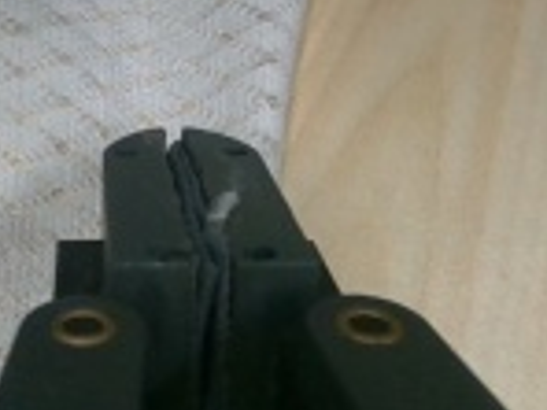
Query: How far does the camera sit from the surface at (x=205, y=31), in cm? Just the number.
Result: 12.4
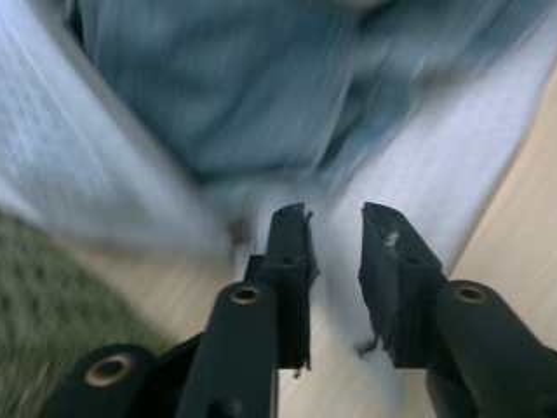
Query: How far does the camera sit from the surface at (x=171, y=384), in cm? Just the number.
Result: 6.3
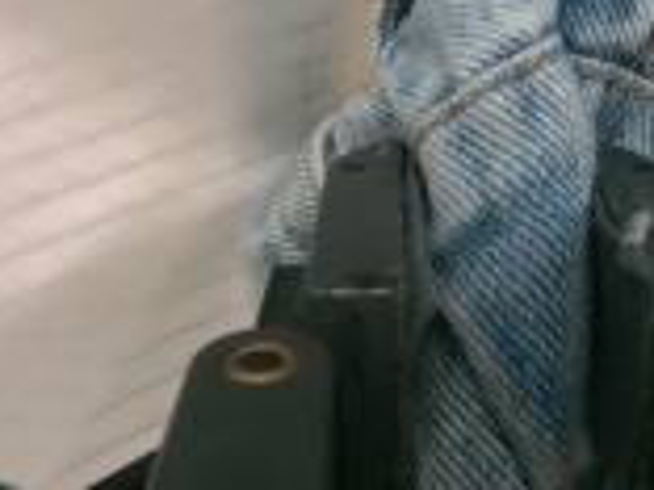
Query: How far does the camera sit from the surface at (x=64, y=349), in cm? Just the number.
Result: 18.5
